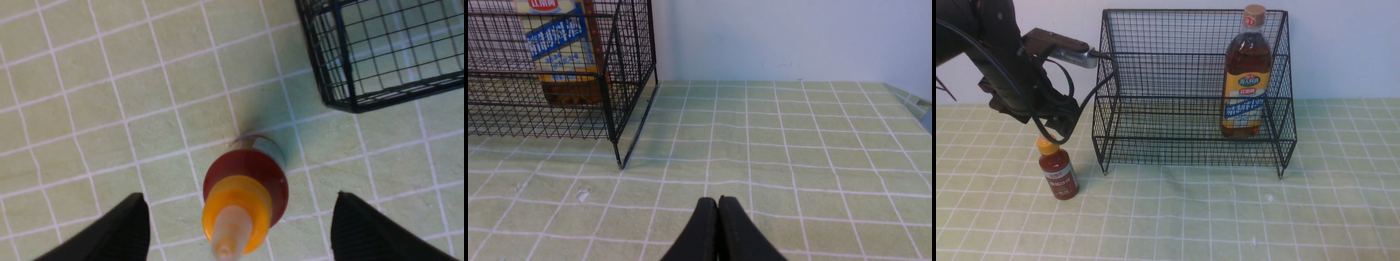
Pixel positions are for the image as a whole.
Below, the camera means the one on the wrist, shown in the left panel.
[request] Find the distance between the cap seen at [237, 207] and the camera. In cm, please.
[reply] 13 centimetres
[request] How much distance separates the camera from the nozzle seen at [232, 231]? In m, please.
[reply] 0.12 metres
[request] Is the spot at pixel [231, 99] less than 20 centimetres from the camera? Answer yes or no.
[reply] no
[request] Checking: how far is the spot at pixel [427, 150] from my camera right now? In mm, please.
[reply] 259 millimetres
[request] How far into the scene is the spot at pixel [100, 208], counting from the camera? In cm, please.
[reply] 30 centimetres
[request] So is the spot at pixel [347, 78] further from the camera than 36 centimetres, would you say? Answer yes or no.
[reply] no
